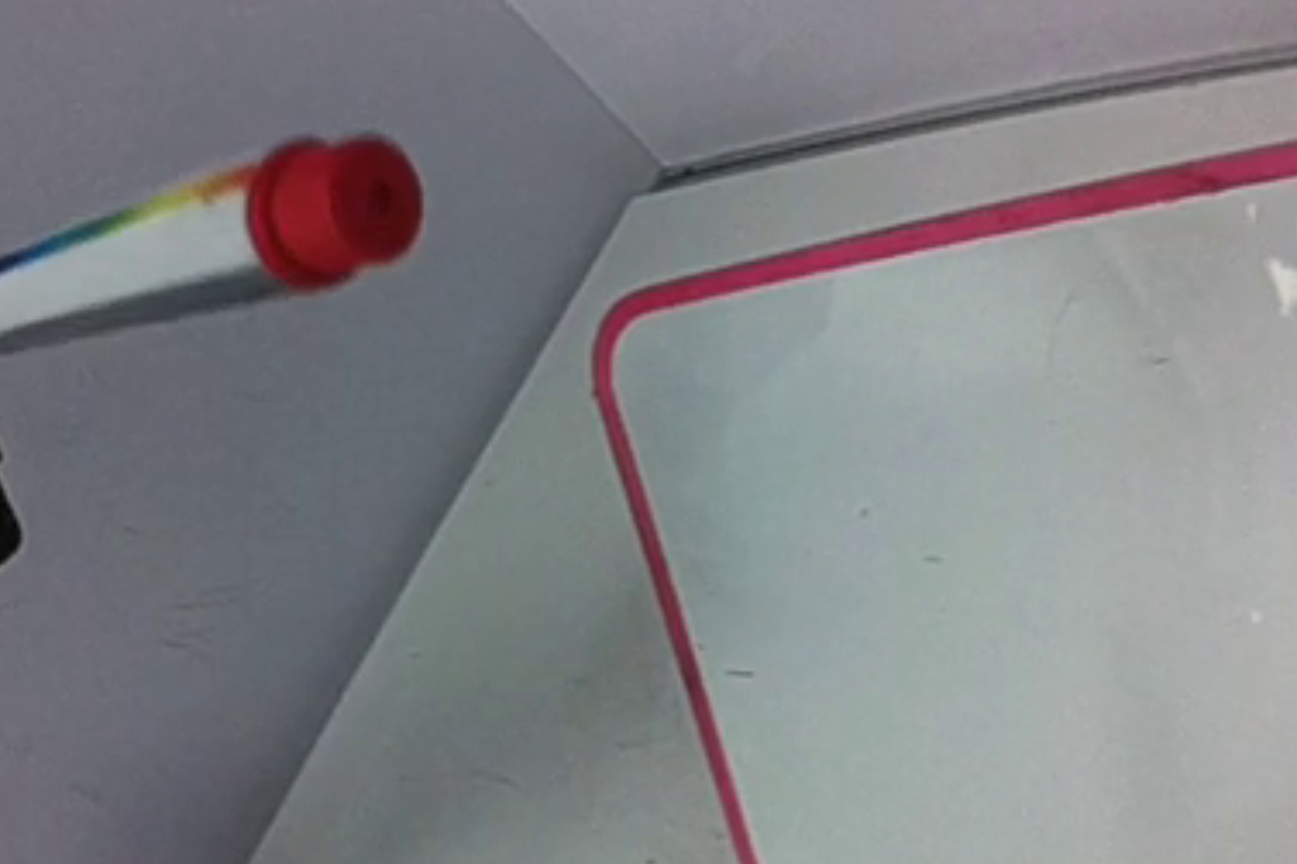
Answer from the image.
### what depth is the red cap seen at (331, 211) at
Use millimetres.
The distance between the lens and the red cap seen at (331, 211) is 78 millimetres.

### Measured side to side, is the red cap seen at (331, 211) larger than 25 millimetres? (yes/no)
No.

